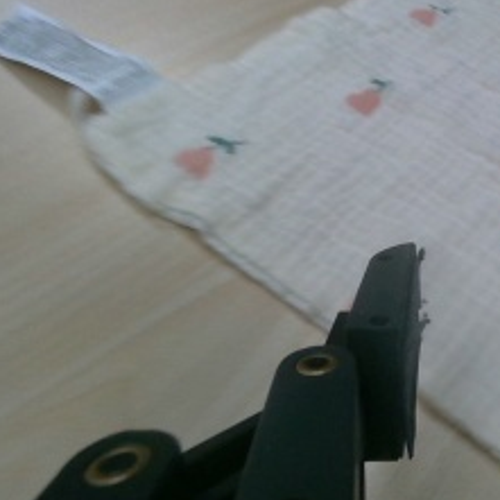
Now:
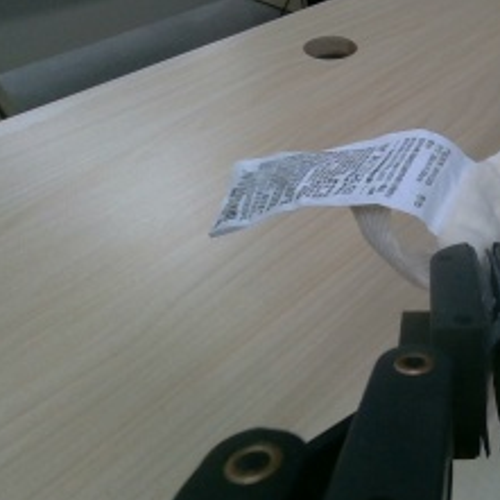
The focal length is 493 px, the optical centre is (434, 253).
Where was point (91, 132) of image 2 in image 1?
out of view
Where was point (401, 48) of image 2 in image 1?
out of view
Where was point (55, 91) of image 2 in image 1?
out of view
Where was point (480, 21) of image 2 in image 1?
out of view
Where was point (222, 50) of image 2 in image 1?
out of view
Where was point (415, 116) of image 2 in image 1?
out of view
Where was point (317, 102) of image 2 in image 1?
out of view
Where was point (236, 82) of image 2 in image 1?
out of view
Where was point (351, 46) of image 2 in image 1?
out of view
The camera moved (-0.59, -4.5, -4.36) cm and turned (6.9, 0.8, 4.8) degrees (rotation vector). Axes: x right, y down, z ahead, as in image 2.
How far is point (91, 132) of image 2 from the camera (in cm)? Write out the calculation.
In image 1: out of view, so can't triangulate
Depth ≈ 34.5 cm
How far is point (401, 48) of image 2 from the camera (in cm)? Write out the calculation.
In image 1: out of view, so can't triangulate
Depth ≈ 46.4 cm
